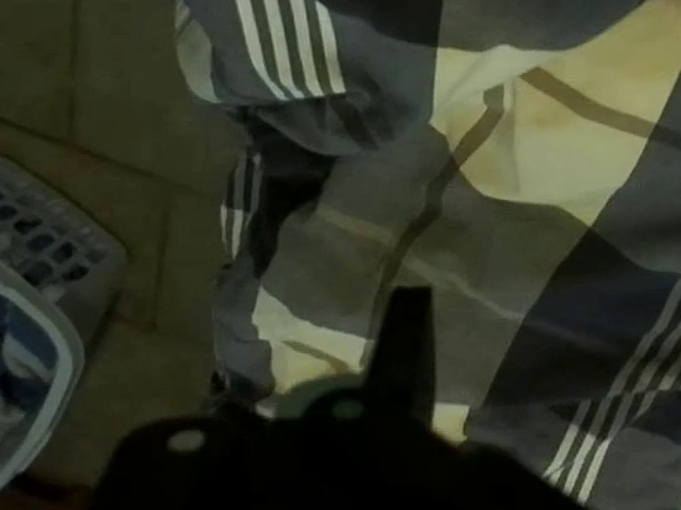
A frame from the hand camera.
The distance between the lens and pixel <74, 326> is 56.1 inches.
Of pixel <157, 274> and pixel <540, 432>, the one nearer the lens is pixel <540, 432>.
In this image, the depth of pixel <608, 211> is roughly 16.1 inches.
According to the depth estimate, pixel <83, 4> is 53.8 inches from the camera.
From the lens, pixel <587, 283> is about 17.4 inches away.
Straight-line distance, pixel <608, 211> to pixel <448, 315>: 4.5 inches.
